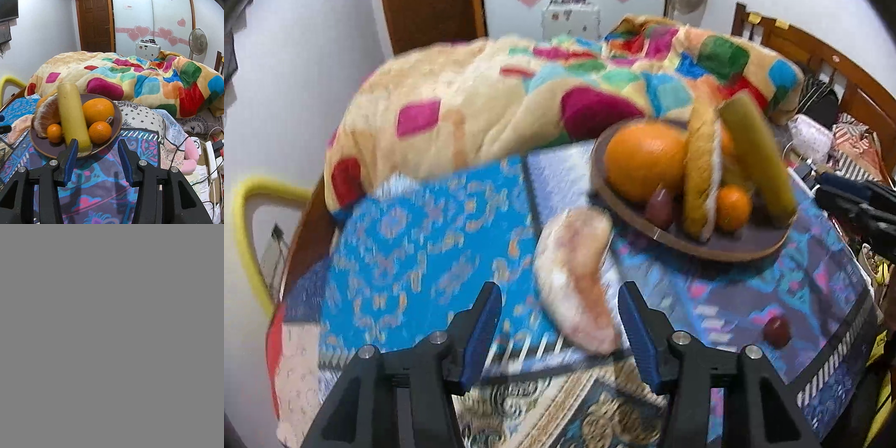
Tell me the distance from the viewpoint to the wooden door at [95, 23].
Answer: 1.90 m
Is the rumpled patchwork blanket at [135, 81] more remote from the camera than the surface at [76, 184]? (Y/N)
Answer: Y
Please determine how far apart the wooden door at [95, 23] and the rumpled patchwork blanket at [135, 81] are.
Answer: 2.44 m
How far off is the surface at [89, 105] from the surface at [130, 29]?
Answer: 1.96 m
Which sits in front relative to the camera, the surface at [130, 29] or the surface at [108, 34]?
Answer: the surface at [130, 29]
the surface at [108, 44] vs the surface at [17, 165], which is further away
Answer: the surface at [108, 44]
